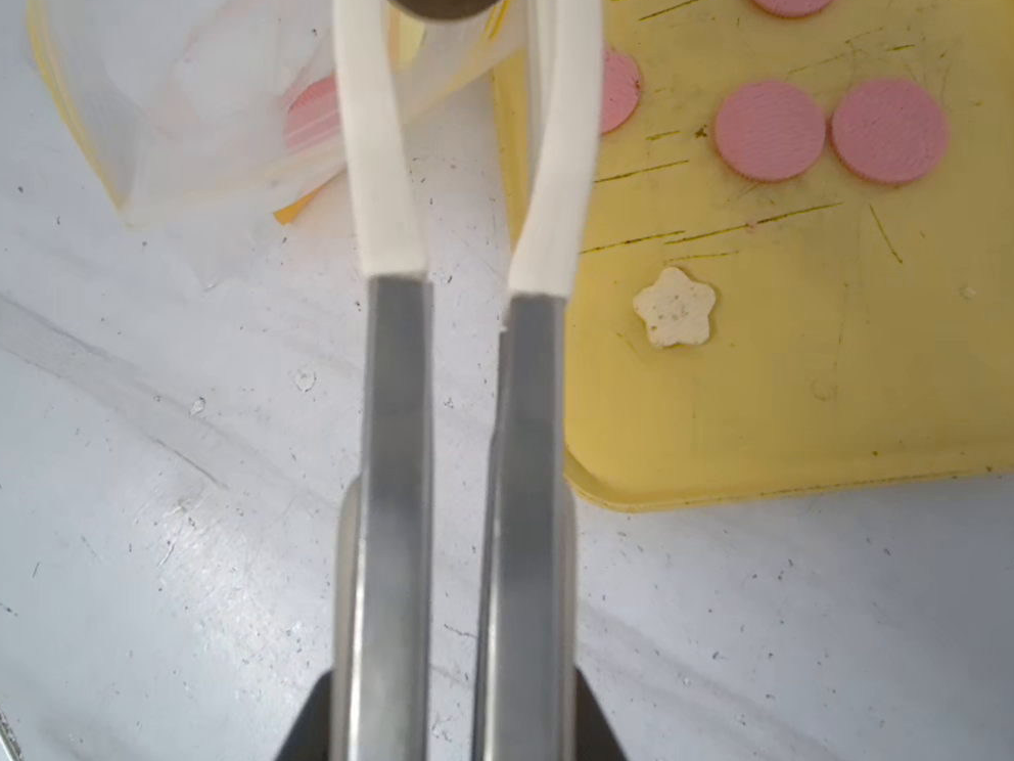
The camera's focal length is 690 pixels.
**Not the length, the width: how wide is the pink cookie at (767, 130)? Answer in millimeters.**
42

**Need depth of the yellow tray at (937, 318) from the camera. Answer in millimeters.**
259

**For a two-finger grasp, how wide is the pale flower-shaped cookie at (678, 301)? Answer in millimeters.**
30

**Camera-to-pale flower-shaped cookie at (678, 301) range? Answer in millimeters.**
271

